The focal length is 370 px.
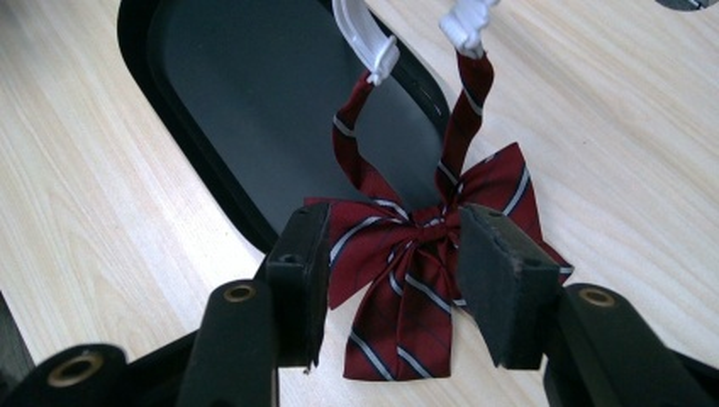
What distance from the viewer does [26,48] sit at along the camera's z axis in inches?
12.93

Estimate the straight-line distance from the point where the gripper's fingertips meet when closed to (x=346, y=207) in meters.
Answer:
0.084

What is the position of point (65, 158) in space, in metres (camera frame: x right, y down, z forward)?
(-0.238, -0.036, 0.296)

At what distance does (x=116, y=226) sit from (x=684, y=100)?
1.299 ft

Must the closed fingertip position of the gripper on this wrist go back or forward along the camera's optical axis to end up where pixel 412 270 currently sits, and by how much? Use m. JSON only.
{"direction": "forward", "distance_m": 0.088}

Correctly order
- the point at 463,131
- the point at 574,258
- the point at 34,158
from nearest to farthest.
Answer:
the point at 463,131 < the point at 574,258 < the point at 34,158

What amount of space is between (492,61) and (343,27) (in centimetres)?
17.5

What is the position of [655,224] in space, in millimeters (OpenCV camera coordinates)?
(175, 13, 216)

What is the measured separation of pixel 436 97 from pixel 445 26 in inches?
5.88

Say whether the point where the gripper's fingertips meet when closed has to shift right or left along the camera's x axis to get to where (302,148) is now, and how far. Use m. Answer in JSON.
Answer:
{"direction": "left", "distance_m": 0.049}

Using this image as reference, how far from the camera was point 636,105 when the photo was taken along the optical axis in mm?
231

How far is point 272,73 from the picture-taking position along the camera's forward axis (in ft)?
0.908

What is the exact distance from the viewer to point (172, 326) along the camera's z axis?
25.3 cm

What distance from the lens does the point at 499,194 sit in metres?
0.200

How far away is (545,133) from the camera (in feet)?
0.778

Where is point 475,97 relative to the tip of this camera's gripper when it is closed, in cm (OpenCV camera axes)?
(3.4, -4.5, 2.2)

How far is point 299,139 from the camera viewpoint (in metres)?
0.263

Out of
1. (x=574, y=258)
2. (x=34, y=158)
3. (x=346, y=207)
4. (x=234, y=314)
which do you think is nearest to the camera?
(x=234, y=314)

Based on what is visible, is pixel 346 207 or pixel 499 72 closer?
pixel 346 207

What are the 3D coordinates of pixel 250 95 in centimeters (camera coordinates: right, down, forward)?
(-8.2, -8.1, 27.6)

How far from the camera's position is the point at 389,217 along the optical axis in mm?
195

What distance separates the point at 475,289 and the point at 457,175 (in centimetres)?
10.4

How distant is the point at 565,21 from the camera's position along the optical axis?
25.0cm

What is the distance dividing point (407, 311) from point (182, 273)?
0.526ft

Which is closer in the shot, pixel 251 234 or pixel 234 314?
pixel 234 314

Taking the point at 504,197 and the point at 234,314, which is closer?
the point at 234,314

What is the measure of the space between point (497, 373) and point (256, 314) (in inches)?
7.78
